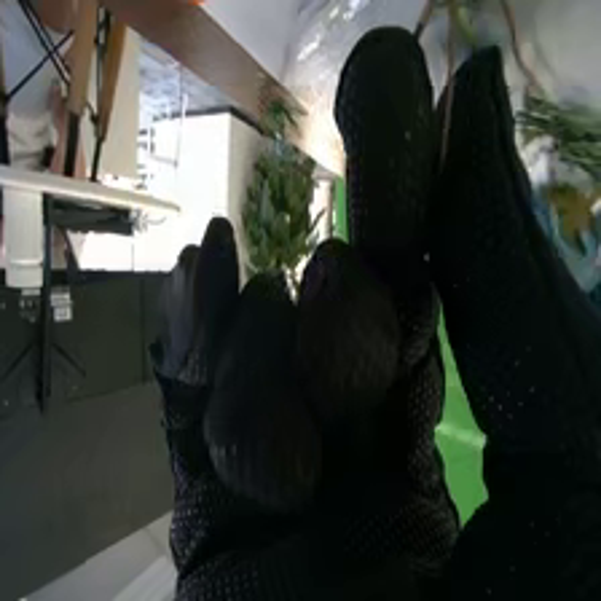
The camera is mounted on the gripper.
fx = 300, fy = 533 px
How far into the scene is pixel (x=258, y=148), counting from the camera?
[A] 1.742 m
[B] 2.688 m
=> [B]
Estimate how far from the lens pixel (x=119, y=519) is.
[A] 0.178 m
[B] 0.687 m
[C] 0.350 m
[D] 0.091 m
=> [B]
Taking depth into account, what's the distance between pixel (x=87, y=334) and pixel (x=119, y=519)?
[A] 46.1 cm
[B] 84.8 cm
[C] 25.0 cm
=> [C]
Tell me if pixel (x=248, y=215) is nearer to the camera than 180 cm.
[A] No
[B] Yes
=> [A]
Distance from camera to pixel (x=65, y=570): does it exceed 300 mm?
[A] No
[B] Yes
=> [B]
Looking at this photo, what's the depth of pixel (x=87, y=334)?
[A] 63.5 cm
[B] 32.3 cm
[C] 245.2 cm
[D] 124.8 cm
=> [A]
